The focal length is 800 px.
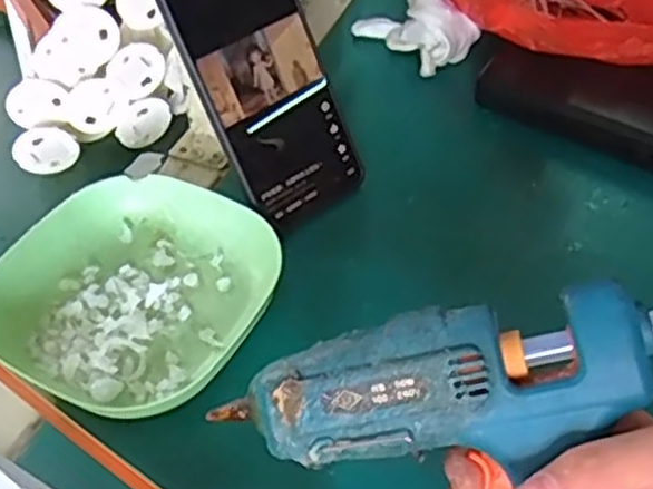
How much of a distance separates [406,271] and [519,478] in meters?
0.182

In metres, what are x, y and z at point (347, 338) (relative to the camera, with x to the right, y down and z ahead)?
(0.009, 0.038, 0.322)

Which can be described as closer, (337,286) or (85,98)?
(337,286)

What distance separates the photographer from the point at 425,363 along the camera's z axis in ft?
1.001

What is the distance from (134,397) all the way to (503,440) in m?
0.197

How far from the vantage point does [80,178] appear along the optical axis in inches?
21.81

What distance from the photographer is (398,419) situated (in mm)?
309

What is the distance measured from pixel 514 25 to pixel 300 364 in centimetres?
32.4

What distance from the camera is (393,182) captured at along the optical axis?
50.9 centimetres

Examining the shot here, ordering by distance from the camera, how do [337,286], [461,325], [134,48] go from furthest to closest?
1. [134,48]
2. [337,286]
3. [461,325]

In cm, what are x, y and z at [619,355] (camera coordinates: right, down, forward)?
(10.9, 4.1, 29.2)

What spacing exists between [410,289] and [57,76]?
262 mm

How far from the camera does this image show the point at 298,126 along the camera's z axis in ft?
1.564

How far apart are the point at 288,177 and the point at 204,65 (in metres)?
0.082

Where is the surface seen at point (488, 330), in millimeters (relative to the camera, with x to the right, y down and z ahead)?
(62, 33, 305)

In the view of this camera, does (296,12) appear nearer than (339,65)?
Yes

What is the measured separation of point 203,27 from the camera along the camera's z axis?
434 millimetres

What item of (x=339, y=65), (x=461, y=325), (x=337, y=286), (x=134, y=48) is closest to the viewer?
(x=461, y=325)

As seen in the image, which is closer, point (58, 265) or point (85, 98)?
point (58, 265)

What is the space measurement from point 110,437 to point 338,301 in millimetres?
139

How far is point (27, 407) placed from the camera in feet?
1.365

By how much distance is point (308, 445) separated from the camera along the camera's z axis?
31.9cm

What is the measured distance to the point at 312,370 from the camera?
31.9cm
